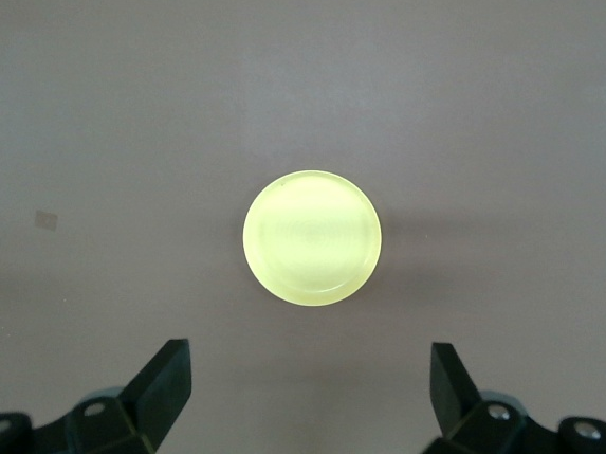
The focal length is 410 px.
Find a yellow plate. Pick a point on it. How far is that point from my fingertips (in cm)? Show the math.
Where the fingertips would meet: at (314, 350), depth ≈ 16.4 cm
Yellow plate: at (311, 236), depth ≈ 56.3 cm
Ahead = object depth - fingertip depth = 56.3 - 16.4 = 39.9 cm
Right of the fingertips ≈ -3.0 cm
Down from the fingertips ≈ -1.2 cm
Total distance = √(ahead² + right² + down²) = √(39.9² + (-3.0)² + (-1.2)²) = 40.0 cm
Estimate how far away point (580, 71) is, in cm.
54.3
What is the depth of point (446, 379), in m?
0.12
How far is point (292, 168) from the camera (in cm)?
55.8
